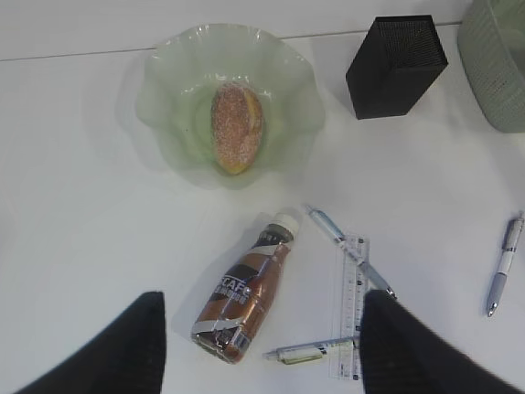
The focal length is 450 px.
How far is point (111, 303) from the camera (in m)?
0.48
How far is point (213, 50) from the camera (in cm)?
57.0
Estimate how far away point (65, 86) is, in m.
0.56
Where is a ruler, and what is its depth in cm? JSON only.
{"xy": [350, 292], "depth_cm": 51.4}
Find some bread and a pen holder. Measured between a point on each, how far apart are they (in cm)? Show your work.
Bread: at (237, 110), depth ≈ 50.7 cm
Pen holder: at (399, 59), depth ≈ 50.9 cm
Difference across the image ≈ 19.1 cm
Depth difference = 50.9 - 50.7 = 0.2 cm
Total distance = √(difference across the image² + depth difference²) = √(19.1² + 0.2²) = 19.1 cm
